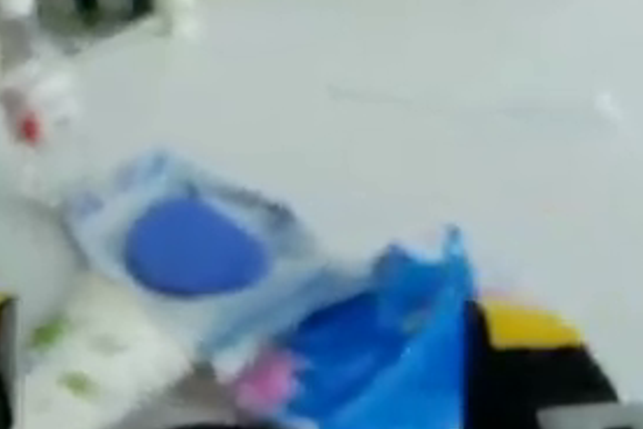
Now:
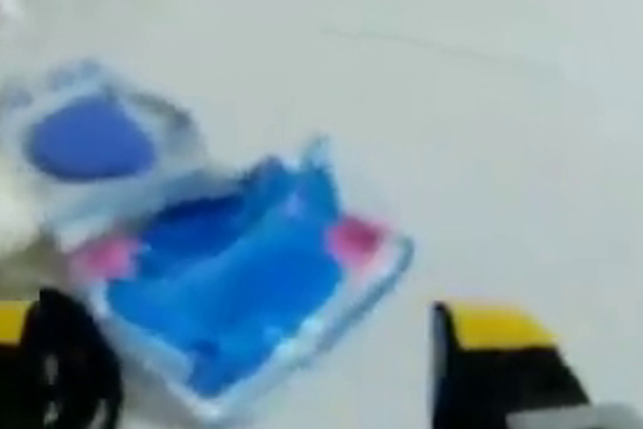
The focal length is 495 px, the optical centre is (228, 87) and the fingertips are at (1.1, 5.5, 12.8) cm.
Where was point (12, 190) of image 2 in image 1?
[153, 325]
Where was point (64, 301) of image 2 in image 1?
out of view
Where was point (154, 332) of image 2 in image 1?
out of view
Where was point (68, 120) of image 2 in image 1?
[159, 225]
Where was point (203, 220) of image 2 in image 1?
[344, 322]
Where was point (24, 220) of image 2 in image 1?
[174, 357]
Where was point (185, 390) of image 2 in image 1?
out of view
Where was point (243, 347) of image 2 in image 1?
out of view
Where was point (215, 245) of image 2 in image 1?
[370, 348]
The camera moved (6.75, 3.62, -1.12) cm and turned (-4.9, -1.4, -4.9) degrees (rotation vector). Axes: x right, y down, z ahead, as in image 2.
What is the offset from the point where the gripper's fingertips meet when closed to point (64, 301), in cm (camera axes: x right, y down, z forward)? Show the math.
Match in image 1: out of view, so can't triangulate
Depth by eye ≈ 19.1 cm
Right of the camera ≈ -7.1 cm
Down from the camera ≈ 9.3 cm
Offset = (right, down, depth) − fingertips = (-7.1, 9.3, 19.1) − (1.1, 5.5, 12.8) = (-8.2, 3.8, 6.3) cm
Between the fingers? no
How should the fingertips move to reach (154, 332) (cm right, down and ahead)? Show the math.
Match in image 1: out of view, so can't triangulate
Depth by eye ≈ 17.4 cm
Right of the camera ≈ -2.9 cm
Down from the camera ≈ 9.5 cm
Offset = (right, down, depth) − fingertips = (-2.9, 9.5, 17.4) − (1.1, 5.5, 12.8) = (-4.0, 4.0, 4.6) cm
Between the fingers? no
